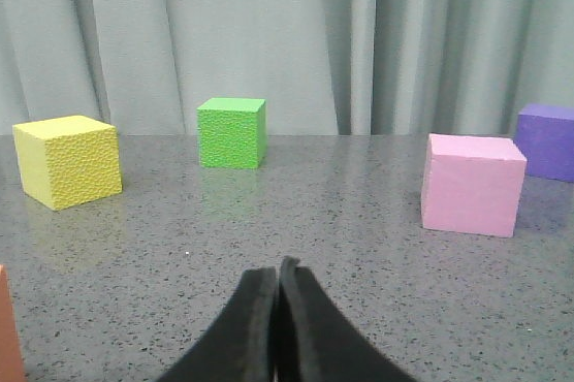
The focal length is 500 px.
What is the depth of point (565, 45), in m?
0.645
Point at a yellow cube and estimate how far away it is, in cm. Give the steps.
Location: (68, 160)
Edges: (19, 170), (119, 153)
Size in pixels = √((119 − 19)² + (170 − 153)²) = 101 px
Real size ≈ 8.5 cm
Depth = focal length × real size ÷ size in pixels = 500 × 8.5 ÷ 101 = 42.1 cm
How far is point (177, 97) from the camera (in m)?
0.626
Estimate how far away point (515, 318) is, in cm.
27.6
